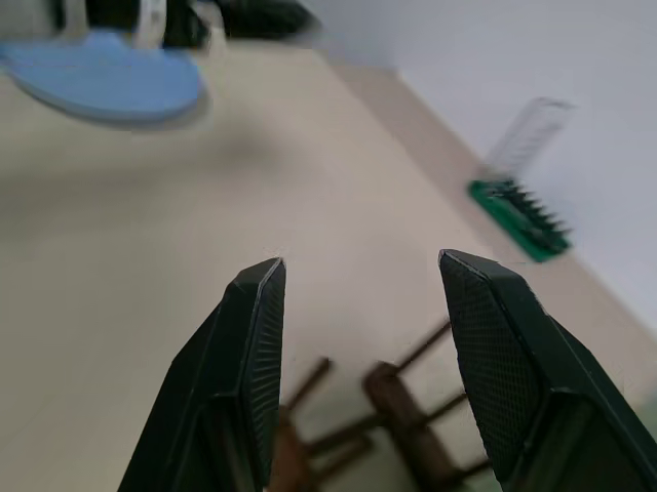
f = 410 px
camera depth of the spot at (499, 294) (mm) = 73
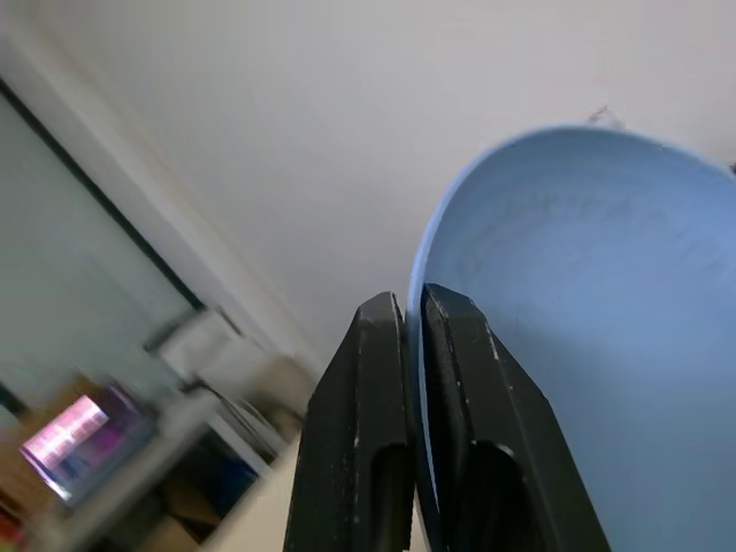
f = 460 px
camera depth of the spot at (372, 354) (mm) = 71
